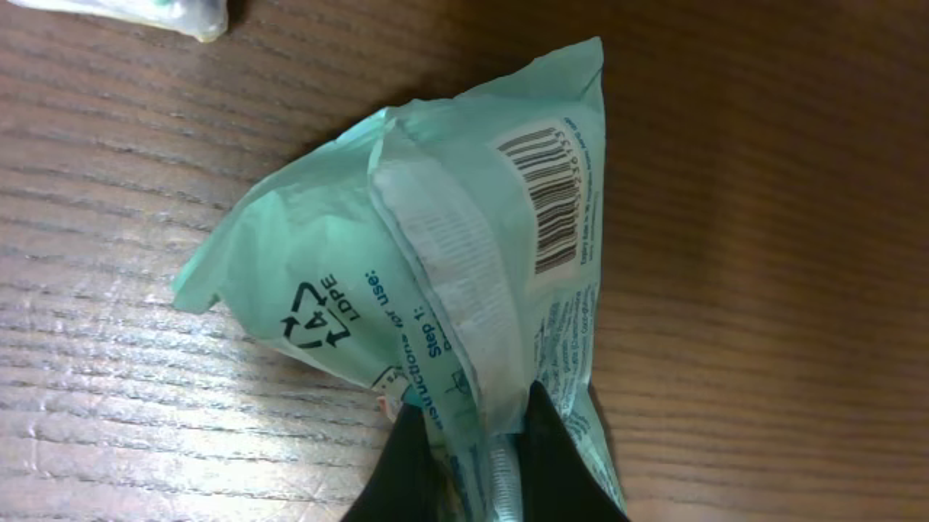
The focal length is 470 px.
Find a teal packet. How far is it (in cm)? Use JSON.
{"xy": [398, 261], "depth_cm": 7.8}
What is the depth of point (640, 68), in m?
0.104
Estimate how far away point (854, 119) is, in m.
0.123
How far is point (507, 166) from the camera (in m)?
0.079
